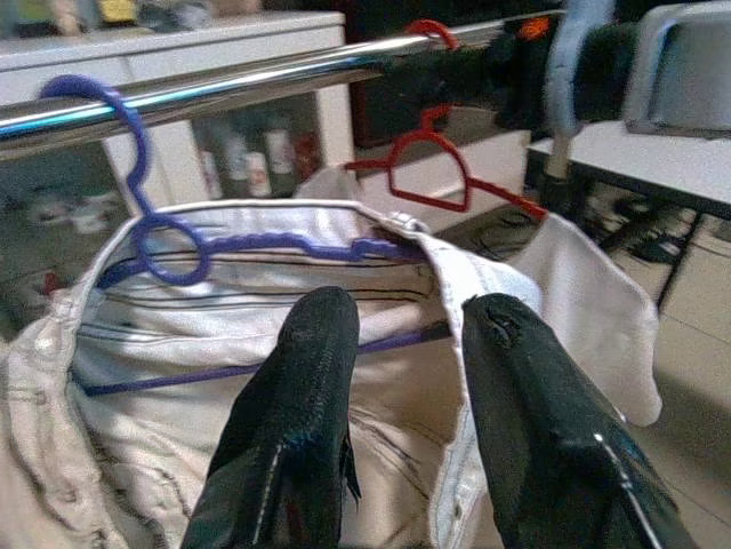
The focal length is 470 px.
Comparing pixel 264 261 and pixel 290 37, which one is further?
pixel 290 37

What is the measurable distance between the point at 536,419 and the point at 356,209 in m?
0.183

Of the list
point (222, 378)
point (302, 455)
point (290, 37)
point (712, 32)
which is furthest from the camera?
point (290, 37)

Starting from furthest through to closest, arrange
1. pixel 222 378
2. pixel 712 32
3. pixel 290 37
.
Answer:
pixel 290 37
pixel 222 378
pixel 712 32

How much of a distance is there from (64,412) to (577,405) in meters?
0.254

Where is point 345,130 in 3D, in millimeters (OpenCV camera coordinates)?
(-52, -269, 887)

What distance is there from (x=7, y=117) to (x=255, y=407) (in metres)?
0.207

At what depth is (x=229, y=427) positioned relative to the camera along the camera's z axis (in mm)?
66

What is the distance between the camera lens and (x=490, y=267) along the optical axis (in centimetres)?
23.0

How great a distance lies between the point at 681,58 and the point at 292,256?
20.7 cm

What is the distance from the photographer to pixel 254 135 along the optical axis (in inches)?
33.62

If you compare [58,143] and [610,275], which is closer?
[58,143]

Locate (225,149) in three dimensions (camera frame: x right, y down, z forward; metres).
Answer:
(-0.264, -0.220, 0.829)

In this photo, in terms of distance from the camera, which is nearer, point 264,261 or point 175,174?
point 264,261

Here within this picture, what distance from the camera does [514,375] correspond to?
0.071m

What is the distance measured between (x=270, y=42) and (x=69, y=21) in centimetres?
45.7

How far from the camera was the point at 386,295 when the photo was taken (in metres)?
0.252

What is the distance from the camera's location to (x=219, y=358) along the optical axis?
0.270 metres

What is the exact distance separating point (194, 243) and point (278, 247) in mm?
42

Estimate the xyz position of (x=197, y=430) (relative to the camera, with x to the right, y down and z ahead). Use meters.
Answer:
(-0.117, 0.105, 0.308)

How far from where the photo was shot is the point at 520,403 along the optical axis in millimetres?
67

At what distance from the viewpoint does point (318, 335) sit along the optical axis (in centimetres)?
7.8

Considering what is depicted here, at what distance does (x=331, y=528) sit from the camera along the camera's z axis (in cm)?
6.8
